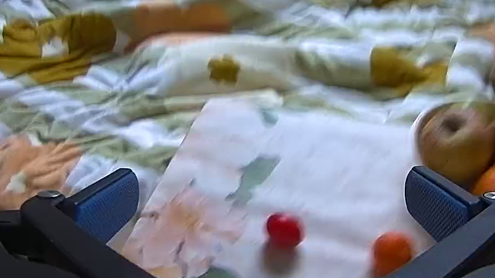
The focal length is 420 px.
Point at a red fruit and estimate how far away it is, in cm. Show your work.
Pixel: (285, 229)
Edge pixels: (266, 230), (302, 230)
Span in the image = 302 - 266 = 36 px
Actual span ≈ 2.8 cm
Distance = focal length × actual span / span in the image = 420 × 2.8 / 36 = 32.7 cm
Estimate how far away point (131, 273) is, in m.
0.066
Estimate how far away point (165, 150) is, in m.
0.647
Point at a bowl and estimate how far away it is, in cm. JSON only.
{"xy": [492, 109], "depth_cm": 42.0}
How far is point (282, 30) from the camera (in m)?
0.946
